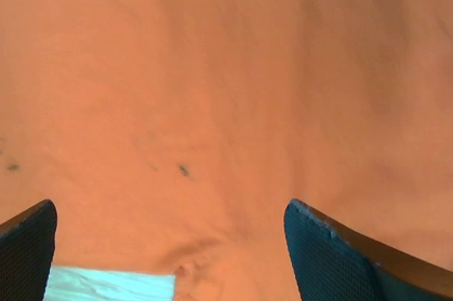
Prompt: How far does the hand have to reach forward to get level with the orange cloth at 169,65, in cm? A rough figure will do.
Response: 16 centimetres or so.

